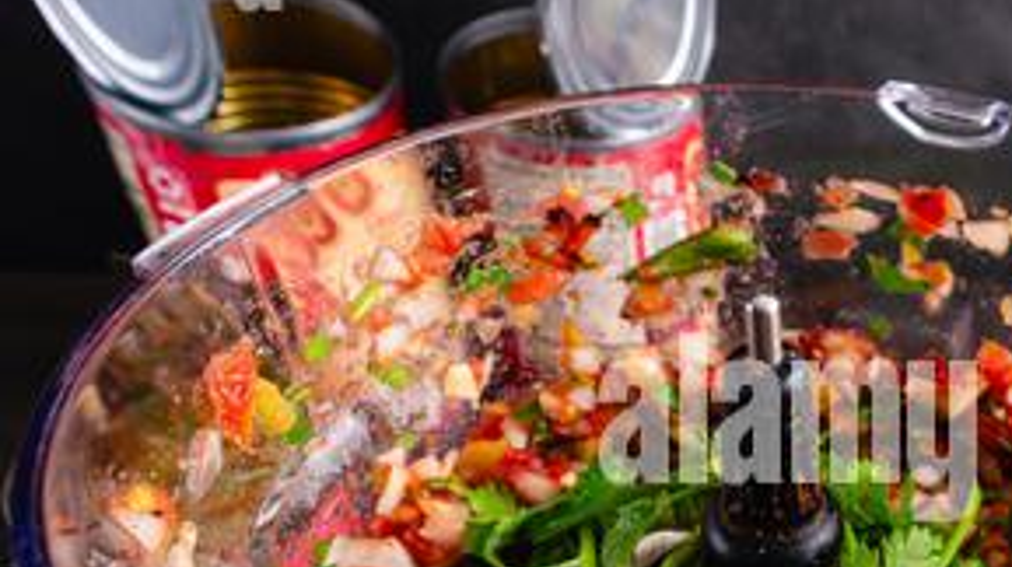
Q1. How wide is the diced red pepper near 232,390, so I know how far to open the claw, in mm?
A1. 11mm

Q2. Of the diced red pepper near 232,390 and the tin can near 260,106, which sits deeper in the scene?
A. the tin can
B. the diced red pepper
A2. A

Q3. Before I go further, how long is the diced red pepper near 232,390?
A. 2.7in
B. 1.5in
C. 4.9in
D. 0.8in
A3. D

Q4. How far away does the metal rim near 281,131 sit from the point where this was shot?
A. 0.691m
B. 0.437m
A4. A

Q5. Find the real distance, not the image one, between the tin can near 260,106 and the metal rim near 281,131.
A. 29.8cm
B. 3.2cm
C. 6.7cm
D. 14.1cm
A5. C

